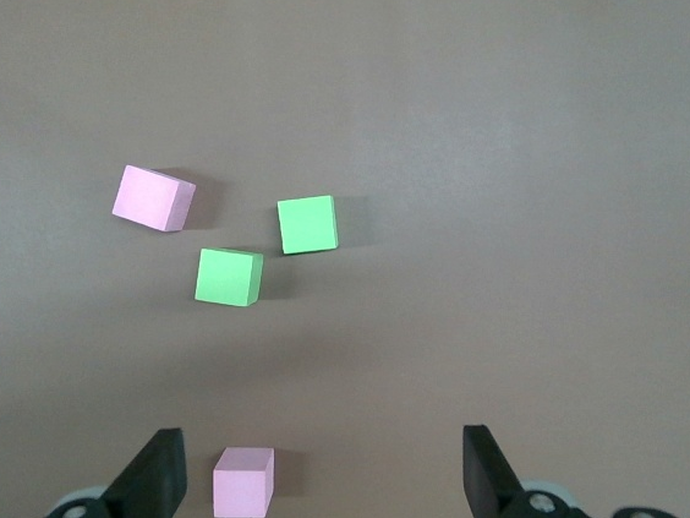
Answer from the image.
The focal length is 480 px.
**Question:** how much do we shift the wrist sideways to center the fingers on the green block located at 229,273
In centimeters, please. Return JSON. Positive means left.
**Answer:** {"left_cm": 12.9}

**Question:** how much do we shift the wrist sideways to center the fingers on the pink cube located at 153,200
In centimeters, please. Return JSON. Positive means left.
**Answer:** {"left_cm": 21.3}

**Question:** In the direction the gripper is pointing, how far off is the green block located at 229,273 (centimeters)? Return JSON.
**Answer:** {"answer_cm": 37.5}

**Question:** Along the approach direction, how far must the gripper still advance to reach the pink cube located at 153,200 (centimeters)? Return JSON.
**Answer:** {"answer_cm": 38.0}

